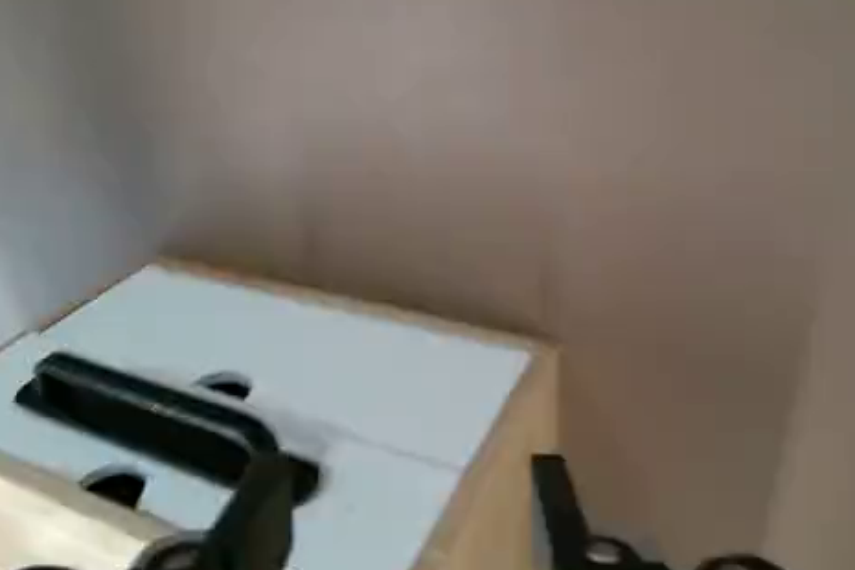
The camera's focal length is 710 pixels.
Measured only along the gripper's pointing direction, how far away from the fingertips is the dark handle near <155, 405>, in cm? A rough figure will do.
approximately 20 centimeters
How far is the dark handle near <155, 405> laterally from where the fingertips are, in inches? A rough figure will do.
left 6 inches
